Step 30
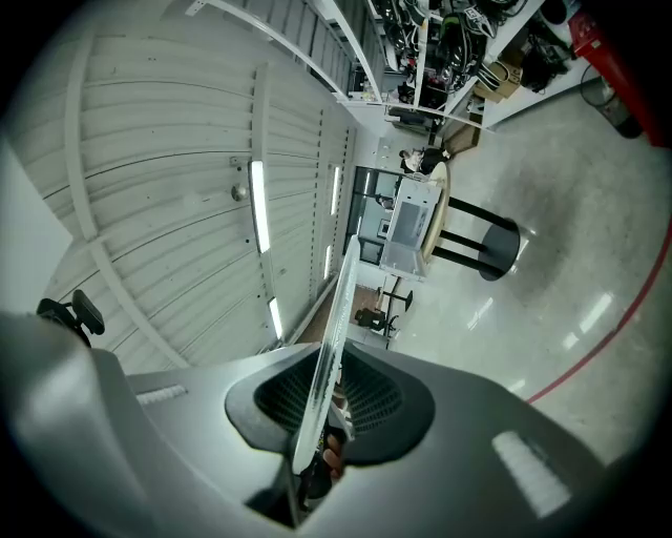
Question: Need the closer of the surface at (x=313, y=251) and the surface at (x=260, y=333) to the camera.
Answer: the surface at (x=260, y=333)

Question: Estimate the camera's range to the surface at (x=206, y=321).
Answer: roughly 1.99m

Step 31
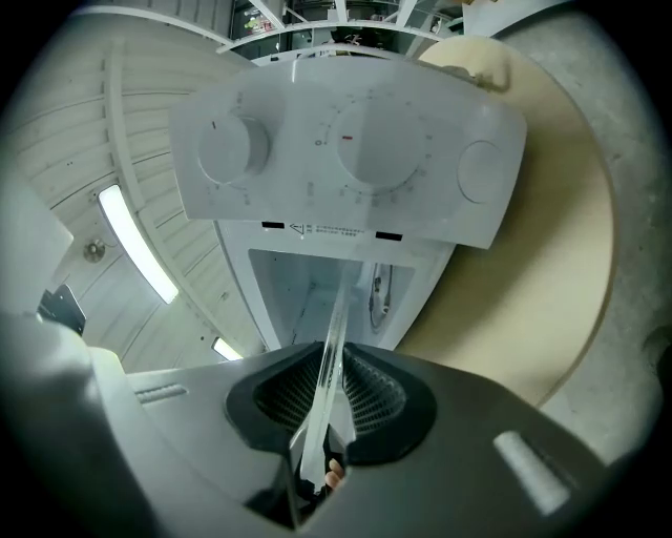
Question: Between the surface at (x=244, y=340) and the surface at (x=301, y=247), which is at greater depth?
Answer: the surface at (x=244, y=340)

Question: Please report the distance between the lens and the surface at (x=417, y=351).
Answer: roughly 0.20m

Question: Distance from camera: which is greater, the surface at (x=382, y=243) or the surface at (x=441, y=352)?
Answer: the surface at (x=441, y=352)

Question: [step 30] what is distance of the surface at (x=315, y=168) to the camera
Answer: roughly 3.45m

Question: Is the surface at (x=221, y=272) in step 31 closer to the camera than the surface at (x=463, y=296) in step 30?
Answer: nope

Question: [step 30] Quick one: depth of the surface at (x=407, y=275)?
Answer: roughly 0.78m

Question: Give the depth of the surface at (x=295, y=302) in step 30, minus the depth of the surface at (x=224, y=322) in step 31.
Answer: 2.16m

